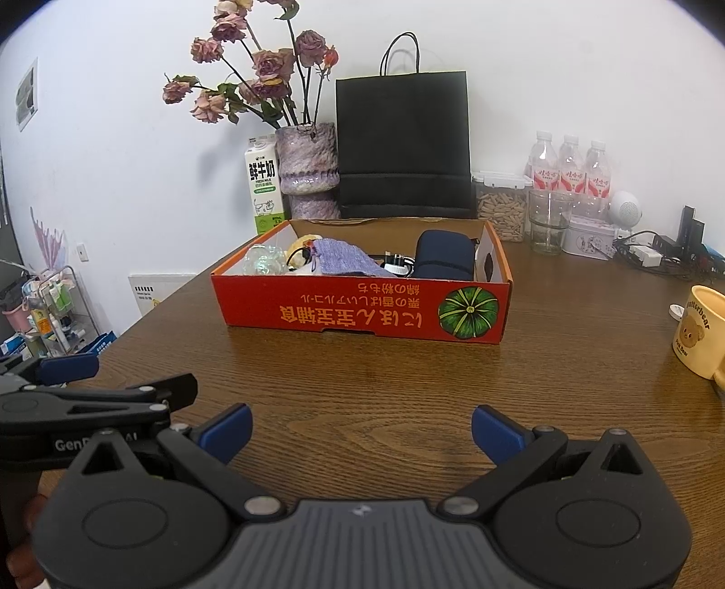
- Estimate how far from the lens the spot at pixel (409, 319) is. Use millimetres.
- 341mm
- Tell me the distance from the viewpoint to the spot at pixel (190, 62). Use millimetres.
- 639mm
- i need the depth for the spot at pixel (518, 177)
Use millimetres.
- 592mm
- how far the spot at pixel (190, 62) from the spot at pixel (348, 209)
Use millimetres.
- 689mm
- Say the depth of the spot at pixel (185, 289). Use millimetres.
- 535mm
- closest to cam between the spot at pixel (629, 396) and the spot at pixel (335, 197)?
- the spot at pixel (629, 396)
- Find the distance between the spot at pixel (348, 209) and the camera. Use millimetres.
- 661mm
